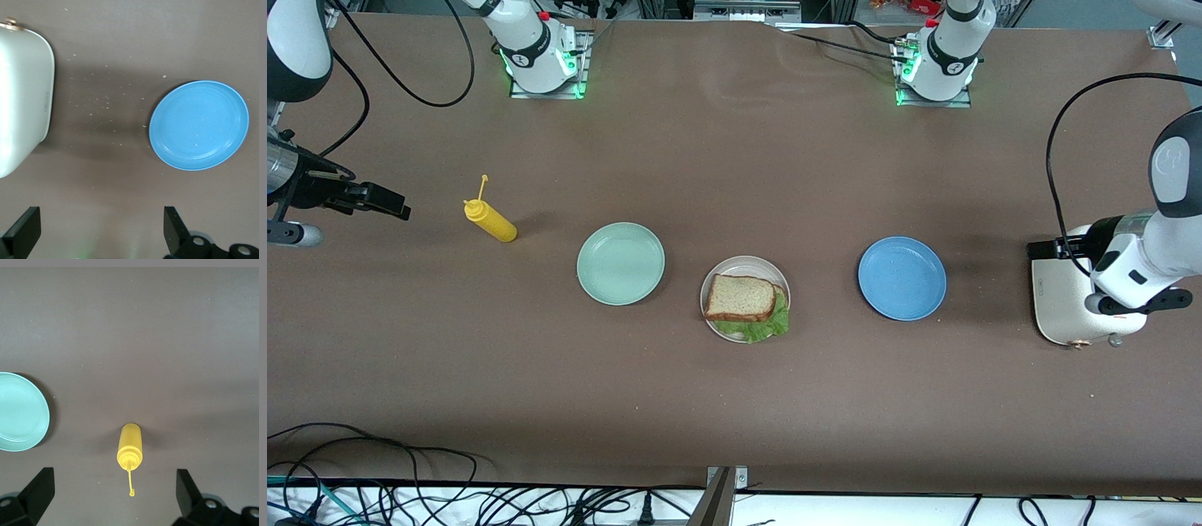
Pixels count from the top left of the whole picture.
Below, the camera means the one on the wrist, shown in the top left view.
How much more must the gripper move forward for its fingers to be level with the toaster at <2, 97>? 4.5 inches
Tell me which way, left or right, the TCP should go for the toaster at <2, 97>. left
